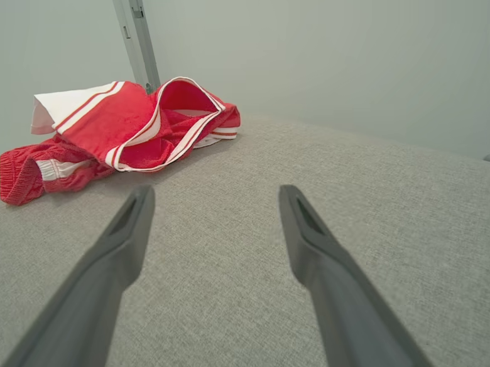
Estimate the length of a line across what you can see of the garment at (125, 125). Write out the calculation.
Physical span ≈ 29.3 cm
Endpoints: (0, 156), (223, 101)
Span in the image = √((223 - 0)² + (156 - 101)²) = 230 px
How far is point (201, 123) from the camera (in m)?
0.371
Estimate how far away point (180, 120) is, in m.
0.397
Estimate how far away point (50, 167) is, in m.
0.332
